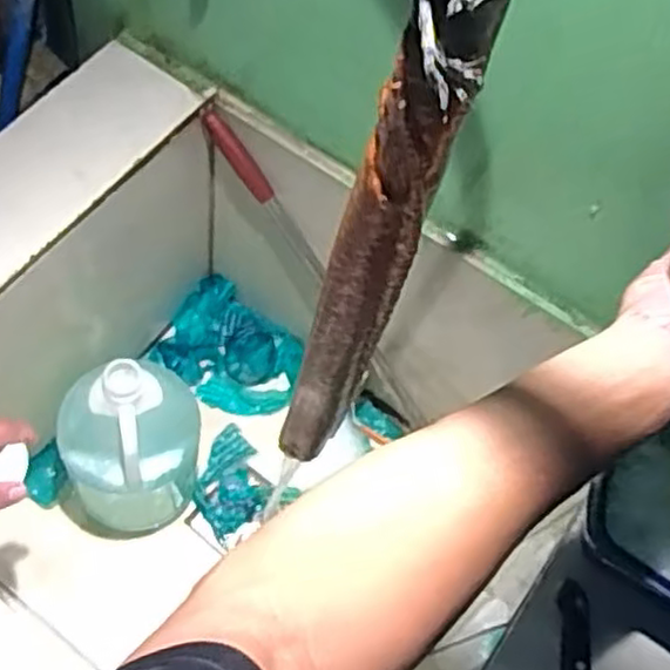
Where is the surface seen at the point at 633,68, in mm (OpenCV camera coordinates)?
(187, -169, 538)

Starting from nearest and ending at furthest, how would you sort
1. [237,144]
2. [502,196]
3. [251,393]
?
[502,196]
[237,144]
[251,393]

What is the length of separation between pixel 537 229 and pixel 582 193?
6.8cm

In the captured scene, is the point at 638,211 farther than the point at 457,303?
No

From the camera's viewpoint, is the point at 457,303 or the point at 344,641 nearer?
the point at 344,641

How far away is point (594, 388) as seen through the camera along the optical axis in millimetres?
410

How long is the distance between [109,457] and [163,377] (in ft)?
0.335

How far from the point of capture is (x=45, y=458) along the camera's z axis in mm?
980

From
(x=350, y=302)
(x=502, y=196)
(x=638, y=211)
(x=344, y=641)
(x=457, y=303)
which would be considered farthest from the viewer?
(x=457, y=303)

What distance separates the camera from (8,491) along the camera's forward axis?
0.604 metres

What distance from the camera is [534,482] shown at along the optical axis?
384 millimetres

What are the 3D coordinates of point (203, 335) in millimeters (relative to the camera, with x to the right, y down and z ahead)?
(-179, 0, 1084)

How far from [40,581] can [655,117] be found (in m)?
0.816

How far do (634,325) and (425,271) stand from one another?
0.492 metres

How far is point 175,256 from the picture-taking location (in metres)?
1.012

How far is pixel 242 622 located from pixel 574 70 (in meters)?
0.415

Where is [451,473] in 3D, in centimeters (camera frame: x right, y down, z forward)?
(5.3, 6.4, 38.5)

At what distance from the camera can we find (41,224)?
0.717 metres

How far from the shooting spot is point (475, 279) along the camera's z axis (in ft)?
2.950

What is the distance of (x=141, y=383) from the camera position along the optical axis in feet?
2.526

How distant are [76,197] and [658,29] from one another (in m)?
0.493

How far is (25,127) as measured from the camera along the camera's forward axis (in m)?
0.756

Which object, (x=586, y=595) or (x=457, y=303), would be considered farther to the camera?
(x=457, y=303)
